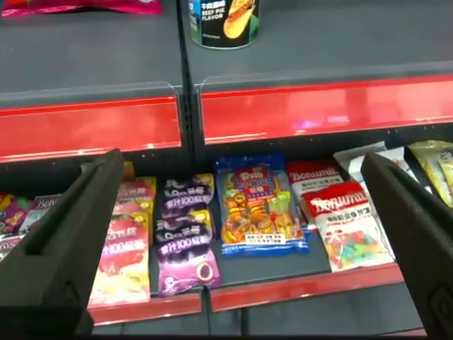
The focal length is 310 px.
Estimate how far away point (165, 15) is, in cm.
33.2
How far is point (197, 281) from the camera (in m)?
0.544
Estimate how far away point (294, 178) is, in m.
0.699
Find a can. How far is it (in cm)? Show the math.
Location: (225, 19)
Opposite edges: (190, 24), (259, 24)
Size in the image = 259 - 190 = 69 px
True size ~ 6.2 cm
Depth = focal length * true size / size in the image = 310 * 6.2 / 69 = 27.9 cm
